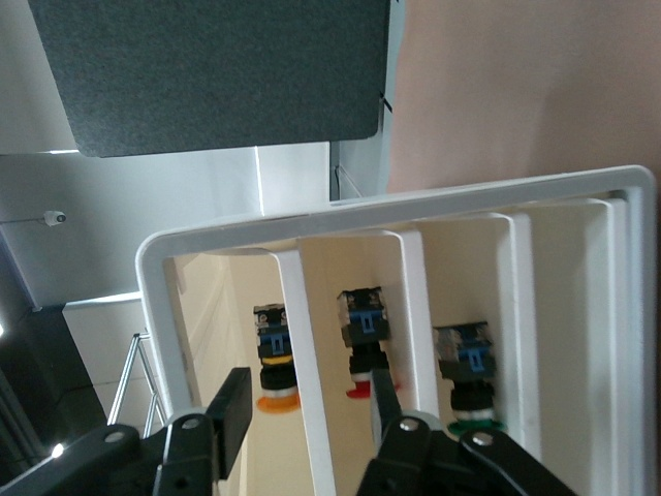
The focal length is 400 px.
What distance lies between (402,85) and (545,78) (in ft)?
1.002

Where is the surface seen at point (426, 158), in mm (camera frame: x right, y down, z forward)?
(127, -129, 551)

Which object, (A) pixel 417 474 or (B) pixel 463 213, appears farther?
(B) pixel 463 213

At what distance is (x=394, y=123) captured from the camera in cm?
64.5

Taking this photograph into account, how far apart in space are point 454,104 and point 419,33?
5.35 inches

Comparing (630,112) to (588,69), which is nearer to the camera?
(630,112)

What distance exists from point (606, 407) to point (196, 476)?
0.930 feet

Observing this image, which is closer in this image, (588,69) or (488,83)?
(588,69)

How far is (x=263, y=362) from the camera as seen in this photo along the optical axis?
0.291 metres

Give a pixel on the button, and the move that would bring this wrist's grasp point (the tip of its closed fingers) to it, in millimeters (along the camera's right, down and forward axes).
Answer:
(274, 362), offset (-33, 17, 125)

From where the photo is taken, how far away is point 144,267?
0.184 metres

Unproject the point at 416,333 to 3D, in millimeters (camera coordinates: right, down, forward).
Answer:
(47, 45, 225)

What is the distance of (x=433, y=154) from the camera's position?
0.529m

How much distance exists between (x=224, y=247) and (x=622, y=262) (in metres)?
0.236

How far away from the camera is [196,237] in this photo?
189 mm

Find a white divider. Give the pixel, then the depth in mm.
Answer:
[310, 413], 220 mm

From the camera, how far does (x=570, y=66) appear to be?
29.4cm

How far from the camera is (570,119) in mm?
300

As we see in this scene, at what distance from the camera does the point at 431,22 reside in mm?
492
